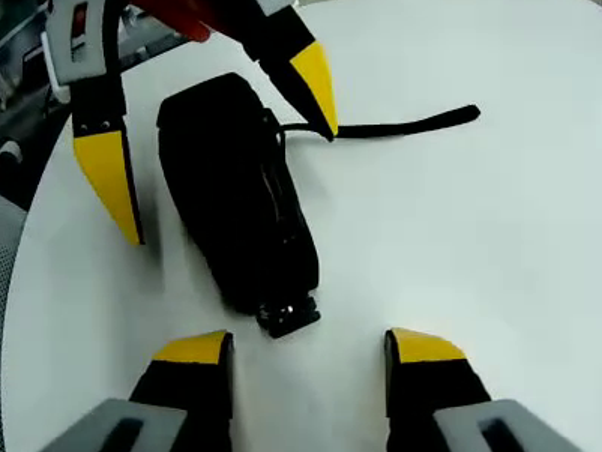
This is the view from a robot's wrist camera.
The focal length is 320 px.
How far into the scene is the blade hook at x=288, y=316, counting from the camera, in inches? 5.0
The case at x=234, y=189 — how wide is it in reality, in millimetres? 44
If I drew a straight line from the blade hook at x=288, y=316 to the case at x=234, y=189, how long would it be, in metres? 0.060
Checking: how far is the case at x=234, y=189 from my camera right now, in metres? 0.109
